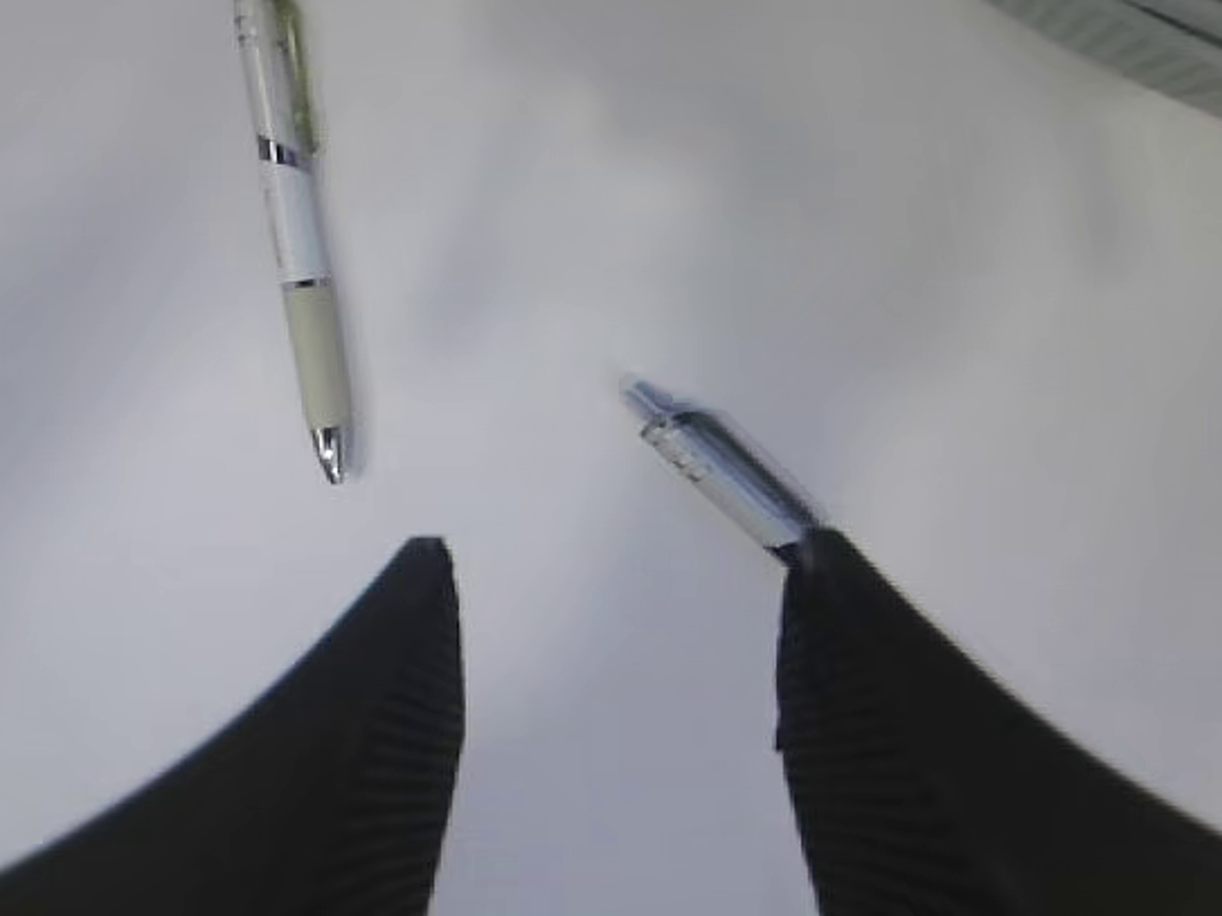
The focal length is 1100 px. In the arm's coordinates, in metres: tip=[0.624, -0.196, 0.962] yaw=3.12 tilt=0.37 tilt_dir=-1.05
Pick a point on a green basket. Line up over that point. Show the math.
Green basket: at (1115, 5)
Going straight down, the gripper lands at: (726, 356)
Gap right in the image ≈ 0.070 m
Gap up in the image ≈ 0.073 m
Image right, in the arm's axes = (cos(yaw), sin(yaw)) = (cos(3.12), sin(3.12)) = (-1.000, 0.022)
Image up, in the arm's axes = (-sin(yaw), cos(yaw)) = (-0.022, -1.000)
Move = gap right · image right + gap up · image up = 0.070 · (-1.000, 0.022) + 0.073 · (-0.022, -1.000) = (-0.072, -0.071) m
Target = tip + move = (0.624, -0.196) + (-0.072, -0.071) = (0.552, -0.267) m
Length of the move = √((-0.072)² + (-0.071)²) = 0.101 m
Lined up before the move (within 0.02 m)? 0.101 ≥ 0.02, so no
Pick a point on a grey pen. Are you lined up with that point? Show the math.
Grey pen: at (721, 473)
Going straight down, the gripper lands at: (726, 356)
Gap right in the image ≈ 0.000 m
Gap up in the image ≈ -0.029 m
Image right, in the arm's axes = (cos(yaw), sin(yaw)) = (cos(3.12), sin(3.12)) = (-1.000, 0.022)
Image up, in the arm's axes = (-sin(yaw), cos(yaw)) = (-0.022, -1.000)
Move = gap right · image right + gap up · image up = 0.000 · (-1.000, 0.022) + (-0.029) · (-0.022, -1.000) = (0.001, 0.029) m
Target = tip + move = (0.624, -0.196) + (0.001, 0.029) = (0.625, -0.167) m
Length of the move = √(0.001² + 0.029²) = 0.029 m
Lined up (within 0.02 m)? 0.029 ≥ 0.02, so no
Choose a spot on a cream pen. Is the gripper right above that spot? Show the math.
Cream pen: at (286, 208)
Going straight down, the gripper lands at: (726, 356)
Gap right in the image ≈ -0.118 m
Gap up in the image ≈ 0.037 m
Image right, in the arm's axes = (cos(yaw), sin(yaw)) = (cos(3.12), sin(3.12)) = (-1.000, 0.022)
Image up, in the arm's axes = (-sin(yaw), cos(yaw)) = (-0.022, -1.000)
Move = gap right · image right + gap up · image up = -0.118 · (-1.000, 0.022) + 0.037 · (-0.022, -1.000) = (0.117, -0.040) m
Target = tip + move = (0.624, -0.196) + (0.117, -0.040) = (0.741, -0.236) m
Length of the move = √(0.117² + (-0.040)²) = 0.124 m
Lined up (within 0.02 m)? 0.124 ≥ 0.02, so no
